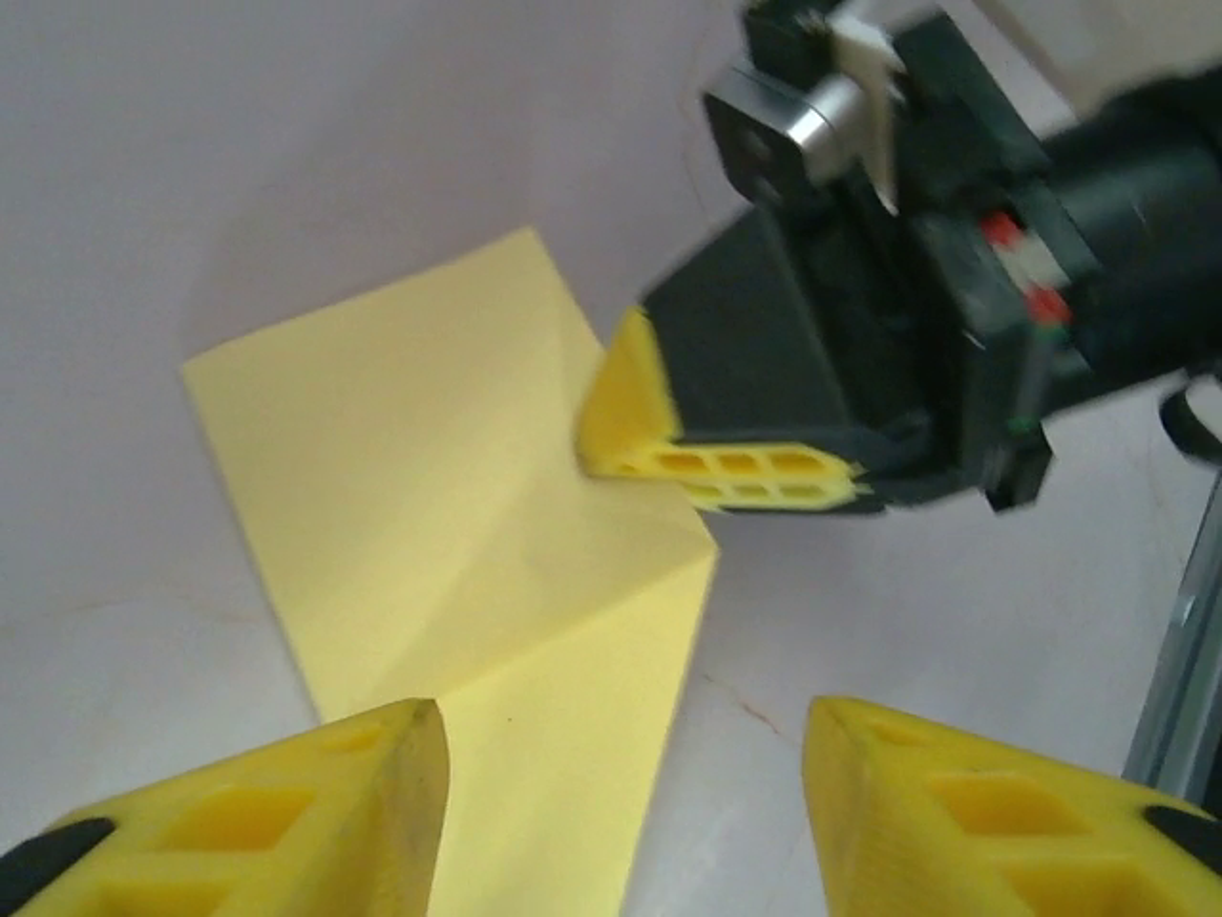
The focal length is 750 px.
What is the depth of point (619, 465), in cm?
16.7
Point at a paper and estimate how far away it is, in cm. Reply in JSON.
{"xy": [440, 553], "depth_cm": 18.0}
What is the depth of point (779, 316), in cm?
14.9
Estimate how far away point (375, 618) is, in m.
0.176
